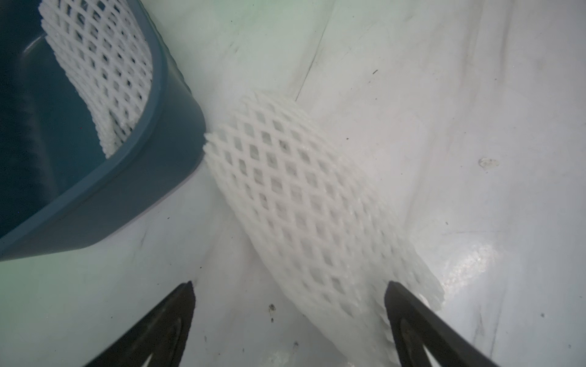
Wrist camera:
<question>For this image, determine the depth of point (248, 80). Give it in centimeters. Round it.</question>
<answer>Somewhere near 16 cm.</answer>
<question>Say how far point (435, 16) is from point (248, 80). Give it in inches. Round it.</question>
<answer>Around 6 in, point to point.</answer>
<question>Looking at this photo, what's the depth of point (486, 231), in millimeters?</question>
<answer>That's 120 mm.</answer>
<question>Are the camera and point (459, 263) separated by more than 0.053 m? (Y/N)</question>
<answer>Y</answer>
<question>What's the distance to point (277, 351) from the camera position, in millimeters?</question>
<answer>It's 123 mm away.</answer>
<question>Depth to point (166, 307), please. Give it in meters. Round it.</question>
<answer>It's about 0.08 m away.</answer>
